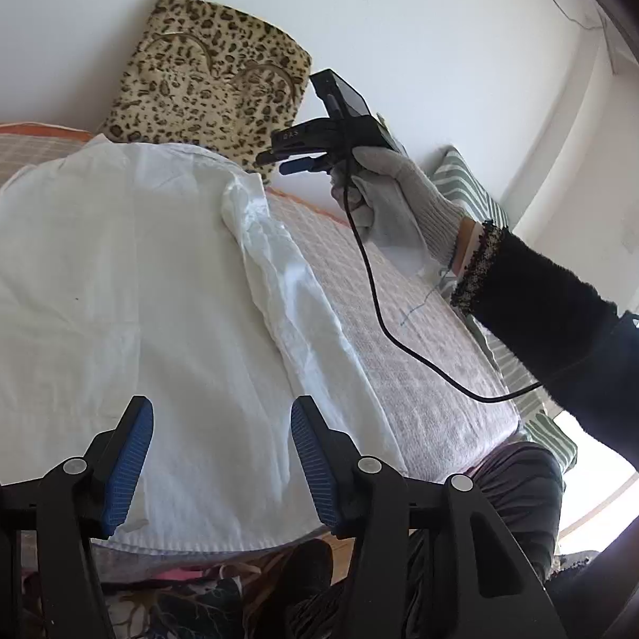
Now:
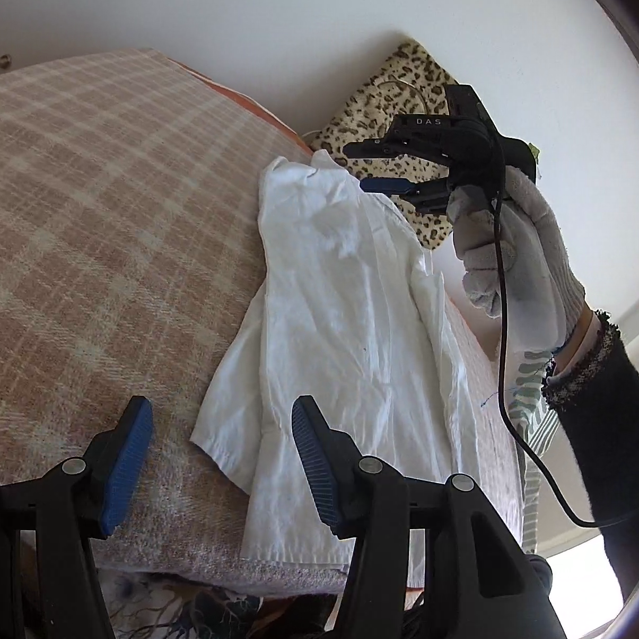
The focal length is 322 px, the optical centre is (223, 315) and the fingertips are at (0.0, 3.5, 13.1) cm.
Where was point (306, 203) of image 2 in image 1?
[48, 193]
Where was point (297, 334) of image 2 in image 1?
out of view
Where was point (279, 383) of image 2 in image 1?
out of view
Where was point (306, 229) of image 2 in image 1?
[39, 217]
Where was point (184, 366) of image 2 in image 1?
out of view
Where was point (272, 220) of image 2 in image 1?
out of view
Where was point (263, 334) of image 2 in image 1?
out of view
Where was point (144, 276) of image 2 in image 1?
out of view
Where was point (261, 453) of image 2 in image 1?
out of view
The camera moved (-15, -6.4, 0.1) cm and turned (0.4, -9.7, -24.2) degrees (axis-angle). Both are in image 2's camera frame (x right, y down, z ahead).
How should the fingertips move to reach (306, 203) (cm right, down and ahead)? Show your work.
Same point in image 1: (48, 193)
Lens distortion: too large to triangulate
Estimated depth ≈ 29.5 cm
Right of the camera ≈ 8.1 cm
Down from the camera ≈ -10.9 cm
Offset = (right, down, depth) - fingertips = (8.1, -10.9, 29.5) - (0.0, 3.5, 13.1) = (8.1, -14.4, 16.4) cm
Is that point where the fingertips would close? no
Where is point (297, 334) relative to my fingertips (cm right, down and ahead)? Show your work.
Same point in image 1: out of view, so can't triangulate
Estimated depth ≈ 19.1 cm
Right of the camera = (x - centre x) * depth / focal length = (297 - 223) * 19.1 / 322 = 4.4 cm
Down from the camera = (y - centre y) * depth / focal length = (334 - 315) * 19.1 / 322 = 1.1 cm
Offset = (right, down, depth) - fingertips = (4.4, 1.1, 19.1) - (0.0, 3.5, 13.1) = (4.4, -2.4, 6.0) cm
Is that point where the fingertips would close? no
